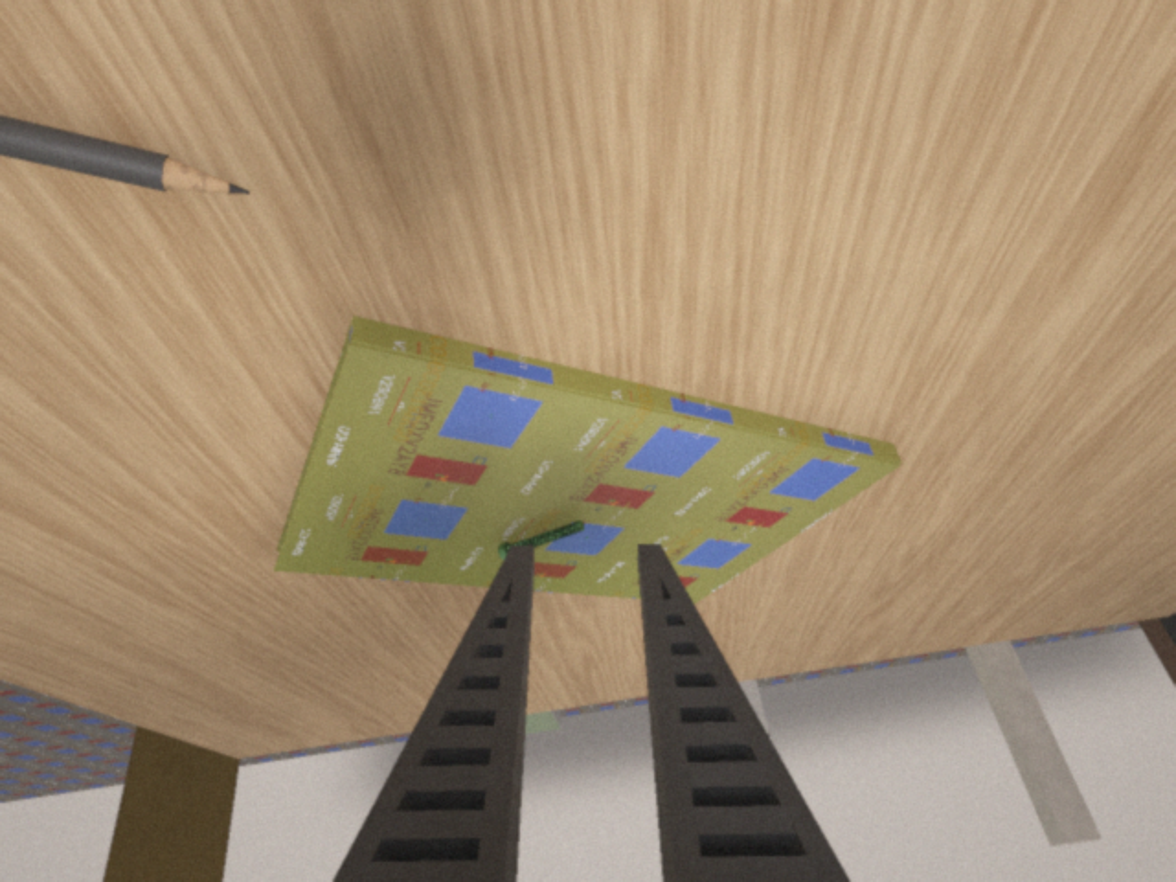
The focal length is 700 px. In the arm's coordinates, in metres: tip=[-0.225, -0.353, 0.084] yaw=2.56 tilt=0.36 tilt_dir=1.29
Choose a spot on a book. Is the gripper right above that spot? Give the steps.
Book: pixel (546, 460)
Going straight down, the gripper lands at: (547, 267)
Gap right in the image ≈ -0.005 m
Gap up in the image ≈ -0.079 m
Image right, in the arm's axes = (cos(yaw), sin(yaw)) = (cos(2.56), sin(2.56)) = (-0.836, 0.549)
Image up, in the arm's axes = (-sin(yaw), cos(yaw)) = (-0.549, -0.836)
Move = gap right · image right + gap up · image up = -0.005 · (-0.836, 0.549) + (-0.079) · (-0.549, -0.836) = (0.048, 0.063) m
New position = tip + move = (-0.225, -0.353) + (0.048, 0.063) = (-0.177, -0.290) m
Distance to move = √(0.048² + 0.063²) = 0.079 m
Lined up (within 0.02 m)? 0.079 ≥ 0.02, so no
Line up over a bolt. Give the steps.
Bolt: pixel (544, 537)
Going straight down, the gripper lands at: (547, 267)
Gap right in the image ≈ -0.009 m
Gap up in the image ≈ -0.130 m
Image right, in the arm's axes = (cos(yaw), sin(yaw)) = (cos(2.56), sin(2.56)) = (-0.836, 0.549)
Image up, in the arm's axes = (-sin(yaw), cos(yaw)) = (-0.549, -0.836)
Move = gap right · image right + gap up · image up = -0.009 · (-0.836, 0.549) + (-0.130) · (-0.549, -0.836) = (0.079, 0.104) m
New position = tip + move = (-0.225, -0.353) + (0.079, 0.104) = (-0.146, -0.249) m
Distance to move = √(0.079² + 0.104²) = 0.131 m
Lined up to begin with (within 0.02 m)? 0.131 ≥ 0.02, so no
